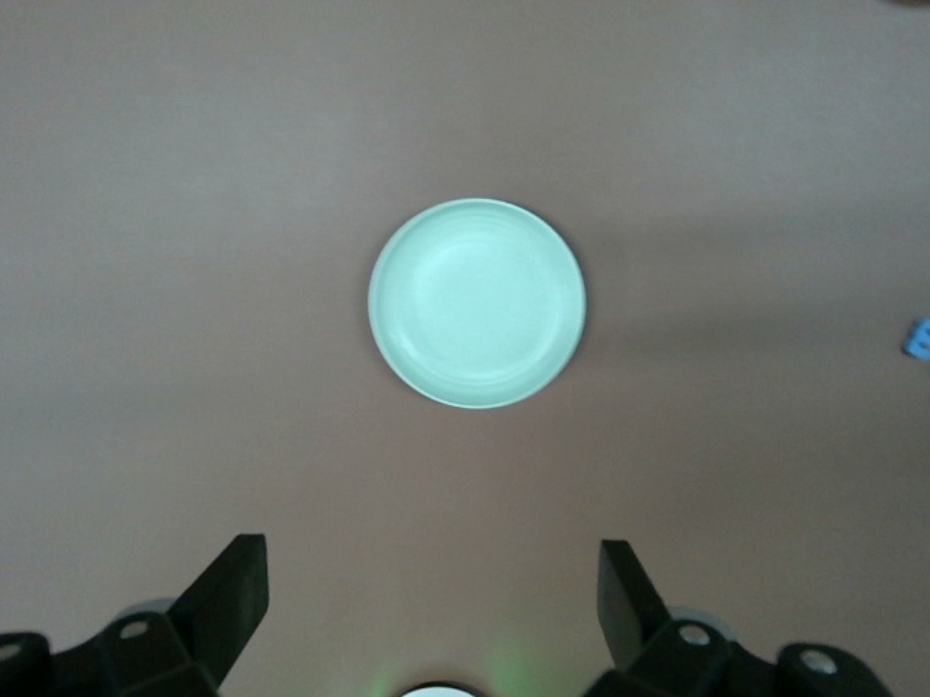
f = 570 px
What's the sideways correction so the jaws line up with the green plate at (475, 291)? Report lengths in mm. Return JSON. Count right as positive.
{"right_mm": 16}

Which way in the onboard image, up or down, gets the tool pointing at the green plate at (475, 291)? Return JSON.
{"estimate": "up"}

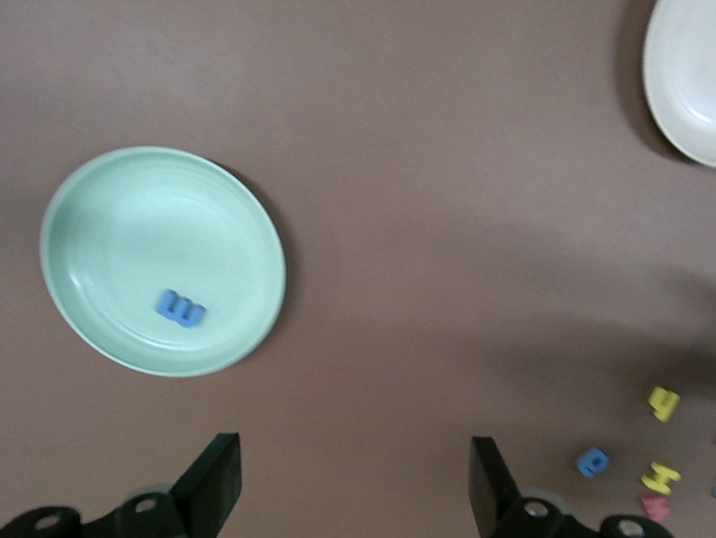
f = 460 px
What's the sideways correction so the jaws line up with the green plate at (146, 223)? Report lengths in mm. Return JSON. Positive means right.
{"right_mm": -198}

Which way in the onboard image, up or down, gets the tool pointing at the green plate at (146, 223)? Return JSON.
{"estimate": "up"}

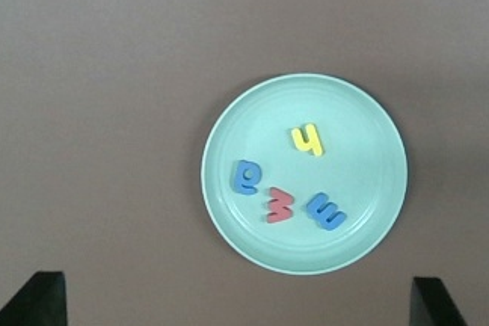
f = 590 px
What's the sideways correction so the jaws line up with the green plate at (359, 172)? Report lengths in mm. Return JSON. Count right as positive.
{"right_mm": 94}

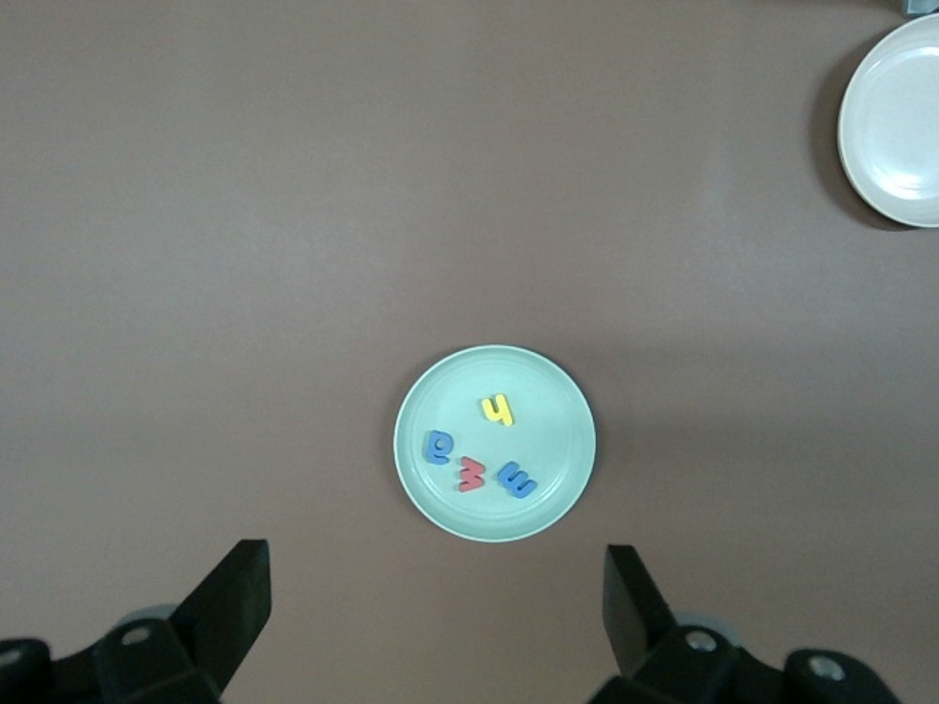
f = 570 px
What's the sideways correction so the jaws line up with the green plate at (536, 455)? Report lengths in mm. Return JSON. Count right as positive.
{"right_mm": 74}

